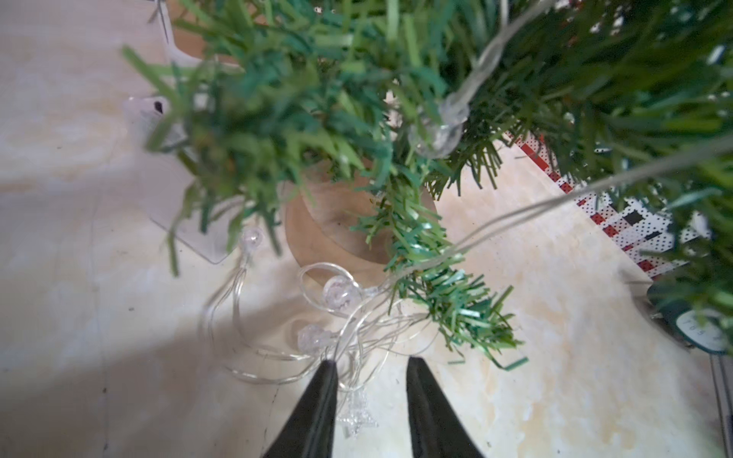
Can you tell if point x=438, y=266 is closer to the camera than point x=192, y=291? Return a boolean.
True
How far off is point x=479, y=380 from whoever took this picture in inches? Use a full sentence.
Point x=479, y=380 appears at a camera distance of 7.6 inches.
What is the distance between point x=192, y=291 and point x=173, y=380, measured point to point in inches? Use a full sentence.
Taking depth into account, point x=192, y=291 and point x=173, y=380 are 1.7 inches apart.
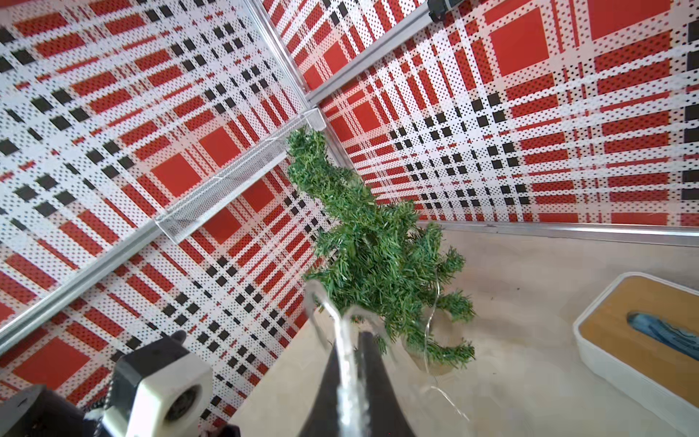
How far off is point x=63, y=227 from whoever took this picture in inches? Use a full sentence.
Point x=63, y=227 appears at a camera distance of 18.0 inches.
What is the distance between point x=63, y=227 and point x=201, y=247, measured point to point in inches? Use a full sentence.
Taking depth into account, point x=63, y=227 and point x=201, y=247 are 9.0 inches apart.
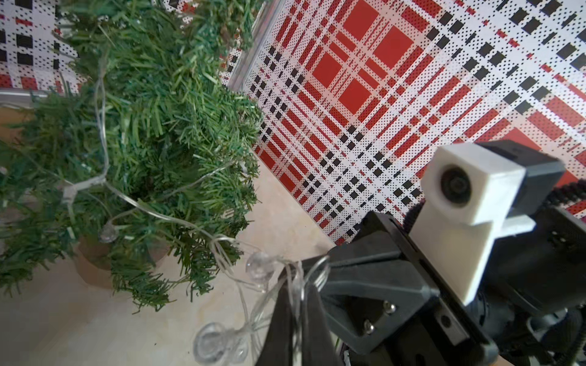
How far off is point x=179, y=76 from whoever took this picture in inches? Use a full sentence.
Point x=179, y=76 appears at a camera distance of 6.3 inches.
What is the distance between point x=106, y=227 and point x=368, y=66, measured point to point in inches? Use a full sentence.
Taking depth into account, point x=106, y=227 and point x=368, y=66 are 24.8 inches apart.
